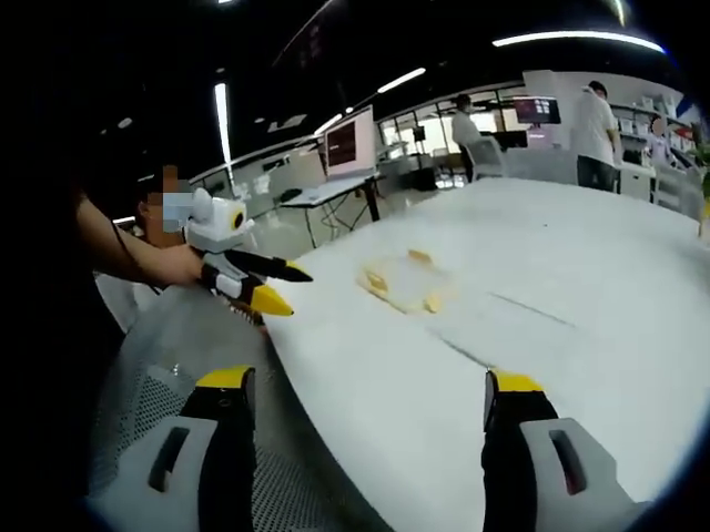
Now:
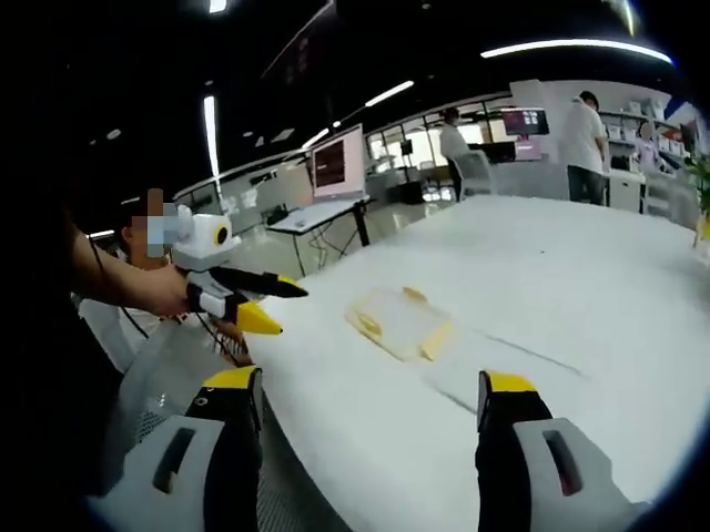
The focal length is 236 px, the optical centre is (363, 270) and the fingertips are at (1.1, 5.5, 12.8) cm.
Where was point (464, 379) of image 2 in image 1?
[466, 330]
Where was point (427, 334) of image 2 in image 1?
[432, 290]
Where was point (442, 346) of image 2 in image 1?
[445, 301]
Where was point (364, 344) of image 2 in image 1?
[371, 301]
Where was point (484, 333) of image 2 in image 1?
[487, 290]
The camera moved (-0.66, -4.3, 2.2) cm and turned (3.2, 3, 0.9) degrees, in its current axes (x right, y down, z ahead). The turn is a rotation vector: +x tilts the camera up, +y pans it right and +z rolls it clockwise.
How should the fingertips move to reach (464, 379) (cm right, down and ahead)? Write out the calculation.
In image 1: (466, 330)
Lens distortion: too large to triangulate
Depth by eye ≈ 23.6 cm
Right of the camera ≈ 11.7 cm
Down from the camera ≈ 12.8 cm
Offset = (right, down, depth) − fingertips = (11.7, 12.8, 23.6) − (1.1, 5.5, 12.8) = (10.6, 7.3, 10.8) cm
Would closing now pinch that exact spot? no
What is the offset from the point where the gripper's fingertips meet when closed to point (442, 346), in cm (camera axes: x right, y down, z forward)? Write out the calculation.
In image 1: (445, 301)
Lens distortion: too large to triangulate
Depth by eye ≈ 29.5 cm
Right of the camera ≈ 10.6 cm
Down from the camera ≈ 10.4 cm
Offset = (right, down, depth) − fingertips = (10.6, 10.4, 29.5) − (1.1, 5.5, 12.8) = (9.5, 4.9, 16.7) cm
Would closing now pinch that exact spot? no
